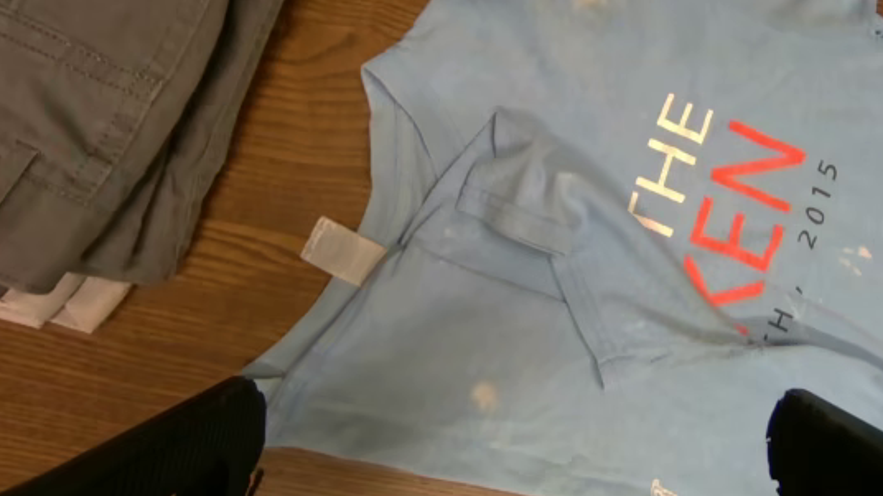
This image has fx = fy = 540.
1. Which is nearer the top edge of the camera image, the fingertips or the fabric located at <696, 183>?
the fabric located at <696, 183>
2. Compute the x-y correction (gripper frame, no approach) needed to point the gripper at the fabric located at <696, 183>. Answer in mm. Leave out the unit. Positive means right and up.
(110, -56)
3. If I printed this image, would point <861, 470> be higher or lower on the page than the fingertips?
lower
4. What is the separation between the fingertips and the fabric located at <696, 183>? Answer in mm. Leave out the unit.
270
